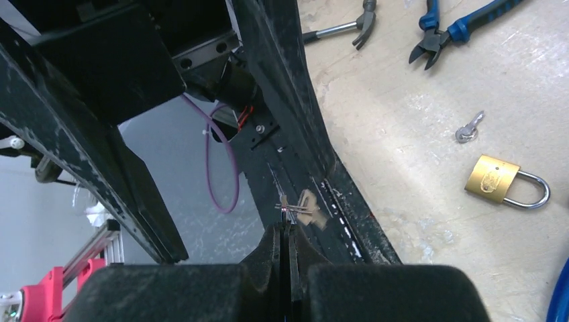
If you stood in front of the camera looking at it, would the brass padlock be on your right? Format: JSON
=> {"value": "no"}
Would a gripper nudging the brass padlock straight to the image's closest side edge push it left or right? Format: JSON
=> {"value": "right"}
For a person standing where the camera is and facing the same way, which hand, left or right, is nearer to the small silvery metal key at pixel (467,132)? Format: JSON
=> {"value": "right"}
